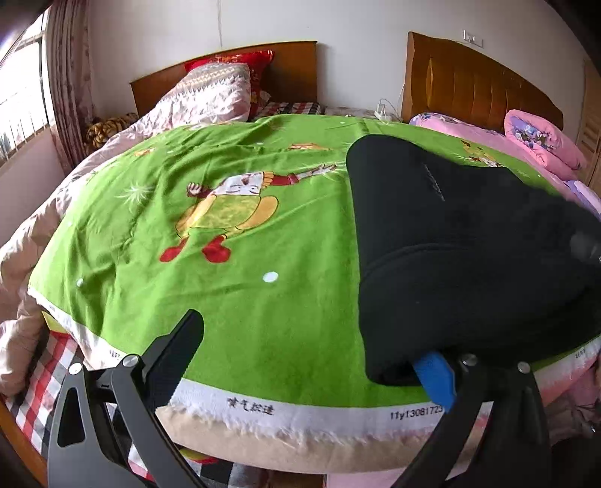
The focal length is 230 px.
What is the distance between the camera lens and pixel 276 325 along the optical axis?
131 millimetres

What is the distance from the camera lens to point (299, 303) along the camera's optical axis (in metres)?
0.141

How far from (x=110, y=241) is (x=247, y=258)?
0.169 metres

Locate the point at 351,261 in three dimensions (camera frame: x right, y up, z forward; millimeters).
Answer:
(37, -10, 163)

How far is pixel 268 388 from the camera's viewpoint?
4.08 inches

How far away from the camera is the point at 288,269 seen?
160 mm

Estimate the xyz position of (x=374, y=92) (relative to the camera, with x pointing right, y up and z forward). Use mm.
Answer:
(506, 1050, 1250)

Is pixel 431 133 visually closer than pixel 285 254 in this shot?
No

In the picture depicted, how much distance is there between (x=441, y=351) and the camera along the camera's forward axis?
6.8 cm

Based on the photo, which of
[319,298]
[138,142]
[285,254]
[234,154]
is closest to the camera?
[319,298]

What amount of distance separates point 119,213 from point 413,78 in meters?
1.633

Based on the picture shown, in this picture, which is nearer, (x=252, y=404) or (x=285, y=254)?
(x=252, y=404)

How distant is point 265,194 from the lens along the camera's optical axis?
8.83 inches

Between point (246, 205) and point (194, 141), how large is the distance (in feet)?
0.678

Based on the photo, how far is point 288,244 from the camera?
0.577 feet

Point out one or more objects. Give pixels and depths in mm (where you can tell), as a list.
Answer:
- green cartoon blanket [225,300]: 143 mm
- checked sheet [38,394]
- wooden headboard [293,64]: 1141 mm
- red pillow [240,60]: 1004 mm
- pale patterned quilt [210,94]: 916 mm

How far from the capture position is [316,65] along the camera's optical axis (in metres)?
1.162

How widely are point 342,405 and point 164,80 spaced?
1991mm
